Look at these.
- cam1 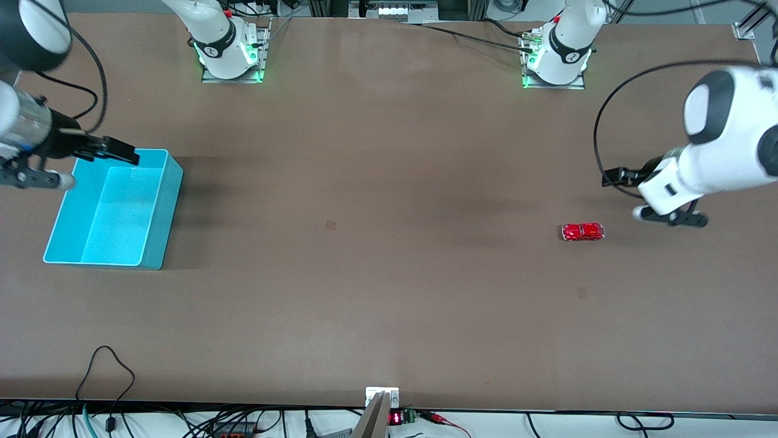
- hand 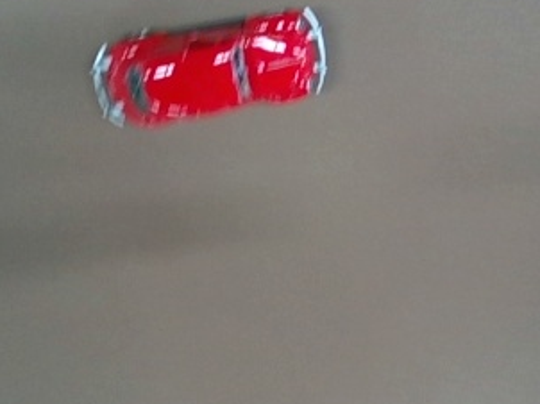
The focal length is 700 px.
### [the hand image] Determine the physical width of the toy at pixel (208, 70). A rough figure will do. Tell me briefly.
About 45mm across.

